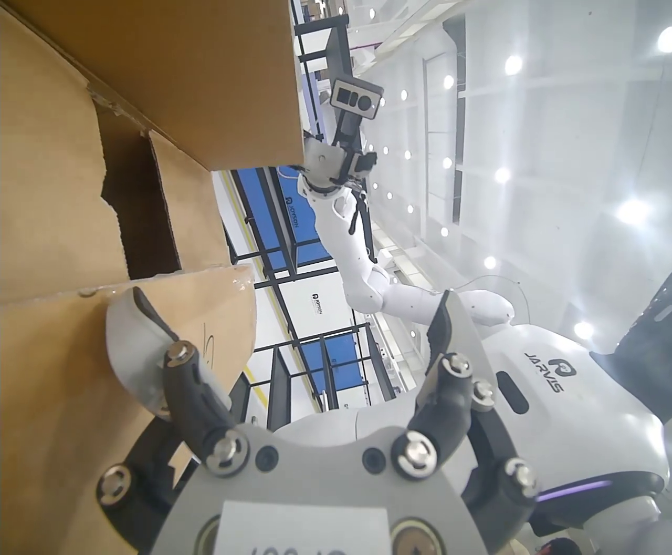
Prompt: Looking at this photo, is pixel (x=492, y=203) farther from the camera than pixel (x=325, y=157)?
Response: Yes

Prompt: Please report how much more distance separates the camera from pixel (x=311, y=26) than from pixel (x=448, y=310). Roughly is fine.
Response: ~55 cm

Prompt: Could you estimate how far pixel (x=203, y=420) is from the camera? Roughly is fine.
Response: ~6 cm

